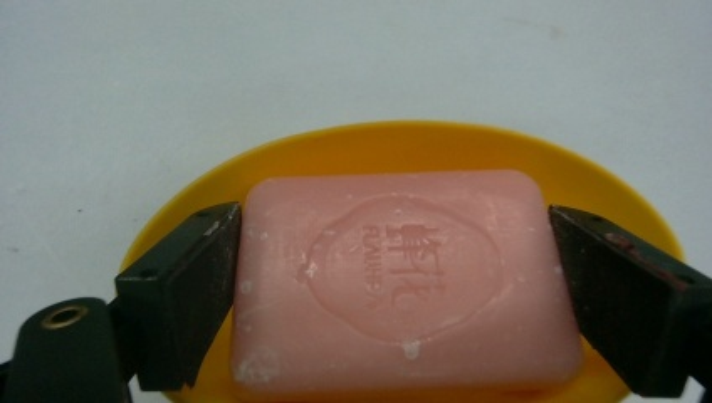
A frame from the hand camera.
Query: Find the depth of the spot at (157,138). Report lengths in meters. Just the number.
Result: 0.16
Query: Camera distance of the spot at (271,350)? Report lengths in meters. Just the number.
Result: 0.07
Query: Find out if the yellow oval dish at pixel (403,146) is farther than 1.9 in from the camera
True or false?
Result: True
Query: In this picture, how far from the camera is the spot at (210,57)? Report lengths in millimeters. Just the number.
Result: 182
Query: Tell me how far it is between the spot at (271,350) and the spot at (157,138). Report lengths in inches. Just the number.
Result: 5
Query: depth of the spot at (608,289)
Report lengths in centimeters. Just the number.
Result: 7
